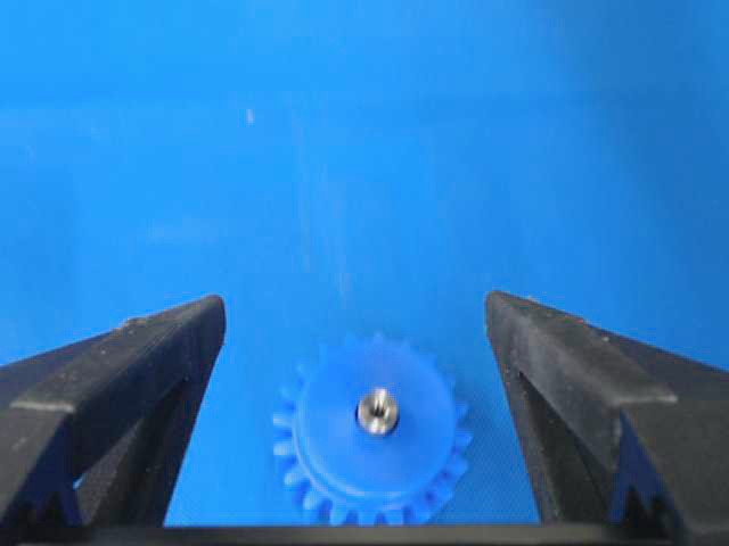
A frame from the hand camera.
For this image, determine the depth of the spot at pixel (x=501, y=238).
roughly 12.0 inches
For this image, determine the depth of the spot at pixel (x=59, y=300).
roughly 10.9 inches
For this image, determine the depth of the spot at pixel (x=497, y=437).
roughly 10.6 inches
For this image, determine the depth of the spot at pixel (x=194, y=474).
roughly 10.0 inches
